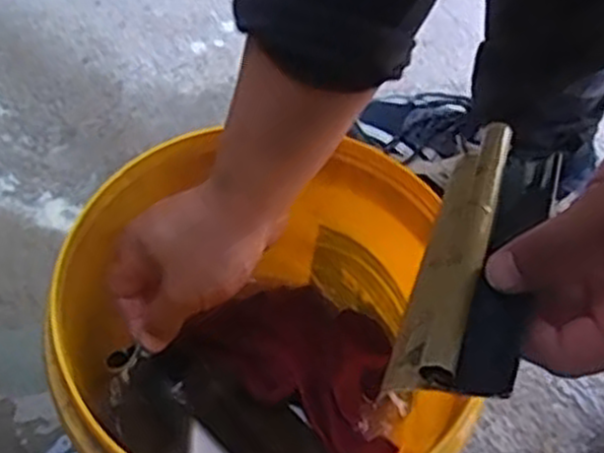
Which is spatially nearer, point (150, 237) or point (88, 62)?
point (150, 237)

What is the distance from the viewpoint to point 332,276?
2.062 feet

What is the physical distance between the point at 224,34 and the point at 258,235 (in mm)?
537

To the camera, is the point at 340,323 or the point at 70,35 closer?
the point at 340,323

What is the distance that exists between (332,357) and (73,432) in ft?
0.791

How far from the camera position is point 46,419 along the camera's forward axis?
645 millimetres

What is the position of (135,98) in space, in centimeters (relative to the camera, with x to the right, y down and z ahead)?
(-19.0, -14.5, 85.8)

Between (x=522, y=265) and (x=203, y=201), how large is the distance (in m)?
0.189

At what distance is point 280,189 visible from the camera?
1.441 feet

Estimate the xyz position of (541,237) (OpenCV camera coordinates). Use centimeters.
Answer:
(10.1, 0.5, 32.8)

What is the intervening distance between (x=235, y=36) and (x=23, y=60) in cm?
25.4

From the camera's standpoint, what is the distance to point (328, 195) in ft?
1.854

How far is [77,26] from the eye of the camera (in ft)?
2.994

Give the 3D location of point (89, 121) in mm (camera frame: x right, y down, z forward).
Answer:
(-237, -117, 834)

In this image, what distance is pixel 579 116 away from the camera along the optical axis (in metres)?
0.708

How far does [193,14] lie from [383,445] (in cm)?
59.3

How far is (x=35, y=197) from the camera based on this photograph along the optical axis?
772 millimetres

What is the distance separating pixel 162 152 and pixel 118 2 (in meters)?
0.522

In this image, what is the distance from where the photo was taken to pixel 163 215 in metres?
0.459

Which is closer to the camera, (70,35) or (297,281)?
(297,281)

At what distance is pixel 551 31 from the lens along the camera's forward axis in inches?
24.14

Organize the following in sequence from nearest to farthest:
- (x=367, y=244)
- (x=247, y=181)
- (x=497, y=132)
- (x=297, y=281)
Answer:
(x=497, y=132), (x=247, y=181), (x=367, y=244), (x=297, y=281)

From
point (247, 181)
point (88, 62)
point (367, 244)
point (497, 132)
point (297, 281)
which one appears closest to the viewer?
point (497, 132)
